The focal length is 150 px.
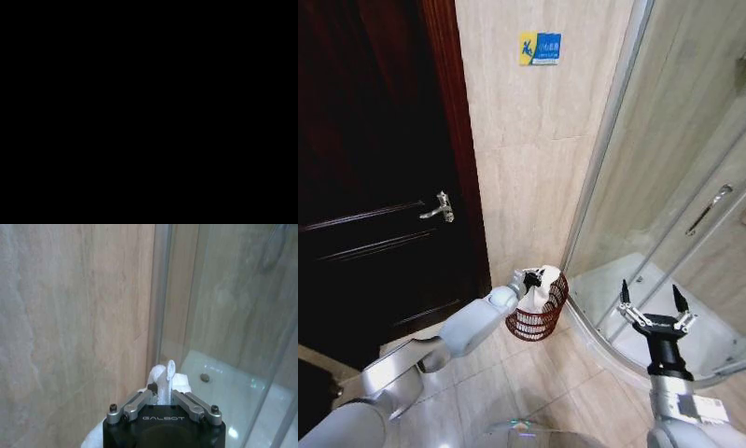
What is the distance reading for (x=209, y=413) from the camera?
0.385ft

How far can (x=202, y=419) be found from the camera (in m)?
0.118
